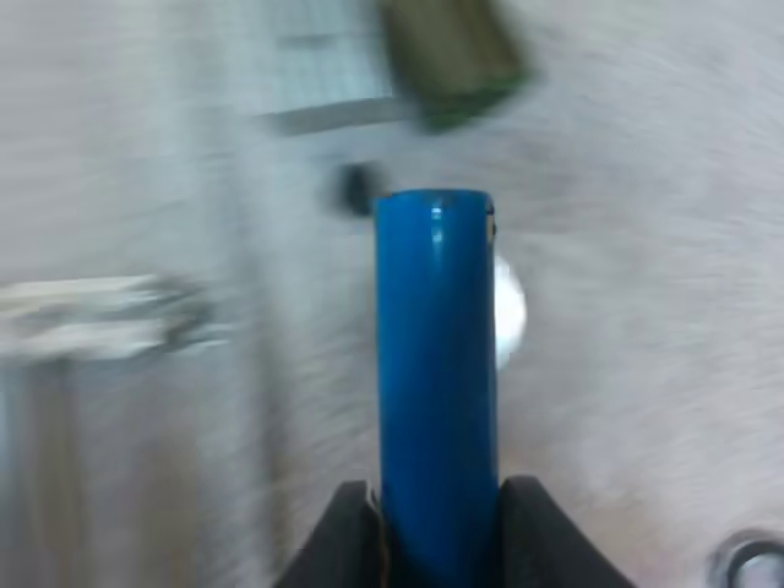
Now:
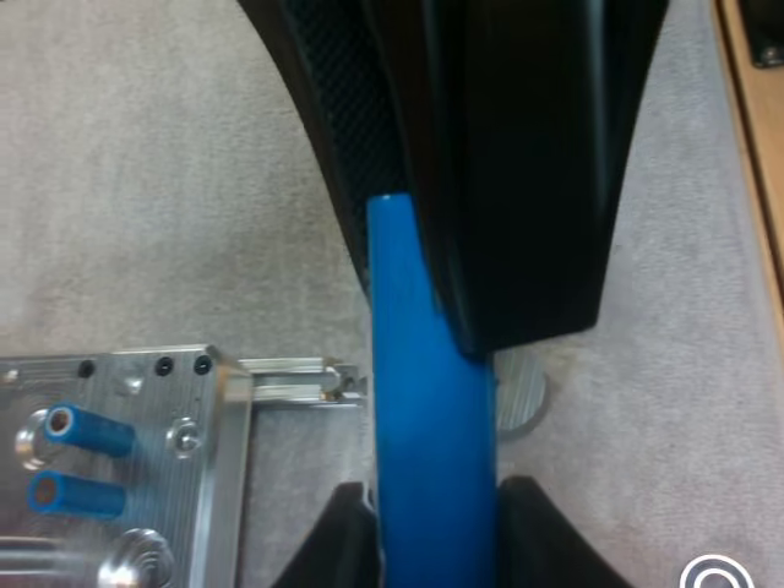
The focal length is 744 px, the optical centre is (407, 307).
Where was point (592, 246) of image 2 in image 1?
moved
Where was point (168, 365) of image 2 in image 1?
out of view
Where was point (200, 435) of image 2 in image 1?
out of view
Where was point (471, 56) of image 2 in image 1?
moved
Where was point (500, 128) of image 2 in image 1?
moved
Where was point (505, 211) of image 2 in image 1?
moved
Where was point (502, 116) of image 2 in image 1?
moved
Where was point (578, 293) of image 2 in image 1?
moved
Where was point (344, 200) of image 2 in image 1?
moved
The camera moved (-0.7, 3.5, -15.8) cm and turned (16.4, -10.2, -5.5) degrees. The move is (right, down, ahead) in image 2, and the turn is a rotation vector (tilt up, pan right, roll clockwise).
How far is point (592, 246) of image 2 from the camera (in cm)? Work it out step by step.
Same point in image 1: it moved, so can't triangulate
Depth: about 9.0 cm
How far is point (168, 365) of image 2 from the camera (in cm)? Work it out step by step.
Same point in image 1: out of view, so can't triangulate
Depth: about 37.6 cm
